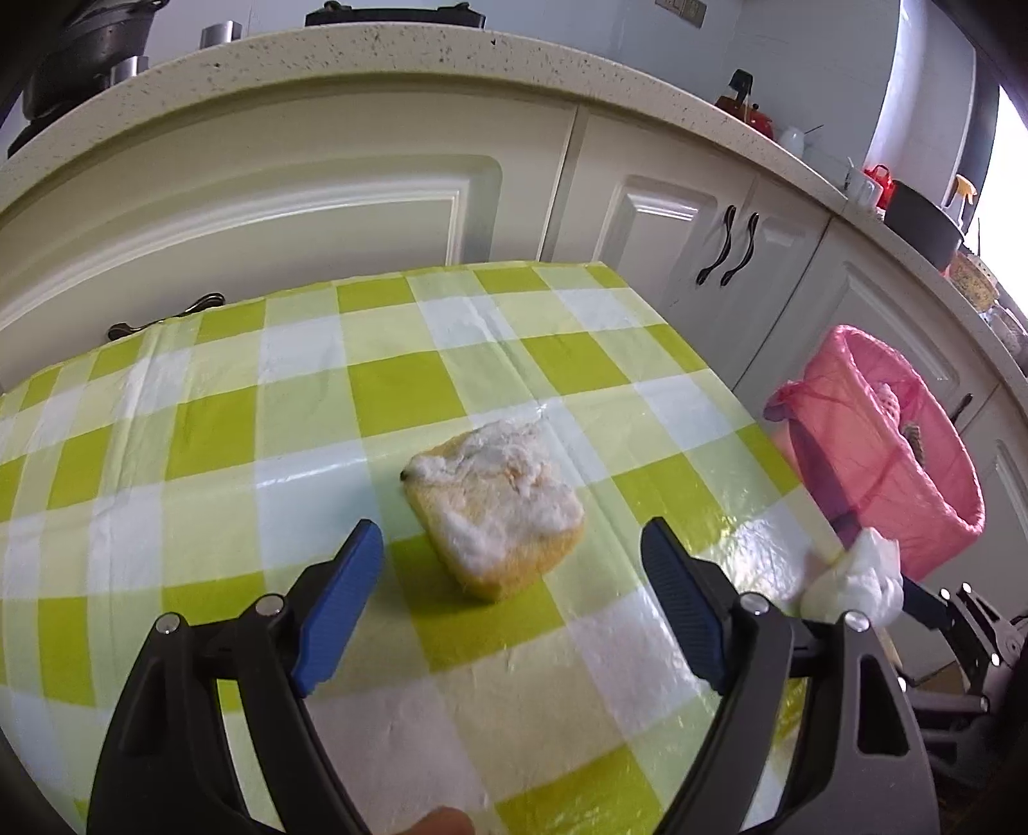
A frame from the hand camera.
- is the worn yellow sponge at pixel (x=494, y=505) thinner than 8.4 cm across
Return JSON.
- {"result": true}
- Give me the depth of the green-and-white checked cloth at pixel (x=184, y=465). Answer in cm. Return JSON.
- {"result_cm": 15.3}
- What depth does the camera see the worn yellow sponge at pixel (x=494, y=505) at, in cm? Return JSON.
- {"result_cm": 14.6}
